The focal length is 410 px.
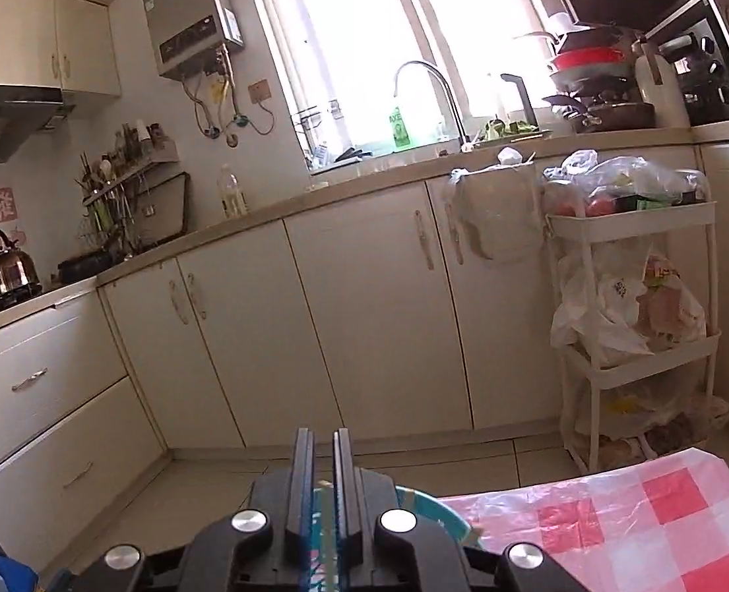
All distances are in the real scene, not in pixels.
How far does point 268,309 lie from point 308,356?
0.172 m

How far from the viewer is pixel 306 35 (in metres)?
1.447

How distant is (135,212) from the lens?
153.8 cm

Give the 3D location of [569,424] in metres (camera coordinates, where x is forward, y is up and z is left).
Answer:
(0.861, -0.294, -0.505)

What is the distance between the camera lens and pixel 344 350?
42.72 inches

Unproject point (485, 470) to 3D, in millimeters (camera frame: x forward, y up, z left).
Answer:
(981, -456, -335)

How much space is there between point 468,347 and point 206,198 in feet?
4.016

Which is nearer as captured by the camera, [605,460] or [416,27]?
[605,460]

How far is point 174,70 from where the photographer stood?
1361mm

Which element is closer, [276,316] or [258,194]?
[276,316]

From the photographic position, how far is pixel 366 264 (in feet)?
3.322

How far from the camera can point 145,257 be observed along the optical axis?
44.96 inches

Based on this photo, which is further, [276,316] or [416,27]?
[416,27]

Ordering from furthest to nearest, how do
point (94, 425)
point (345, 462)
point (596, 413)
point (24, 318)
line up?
point (94, 425), point (24, 318), point (596, 413), point (345, 462)

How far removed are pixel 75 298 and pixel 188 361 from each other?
456 millimetres

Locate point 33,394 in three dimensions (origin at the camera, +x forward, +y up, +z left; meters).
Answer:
(0.861, -0.260, 0.959)

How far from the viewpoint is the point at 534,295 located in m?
0.927

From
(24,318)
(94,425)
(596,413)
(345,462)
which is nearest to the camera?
(345,462)

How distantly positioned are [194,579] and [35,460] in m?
1.242

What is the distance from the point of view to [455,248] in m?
0.950

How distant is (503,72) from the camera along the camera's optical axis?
132.5cm

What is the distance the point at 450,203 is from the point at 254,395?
0.799m

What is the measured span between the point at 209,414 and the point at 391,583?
4.406ft
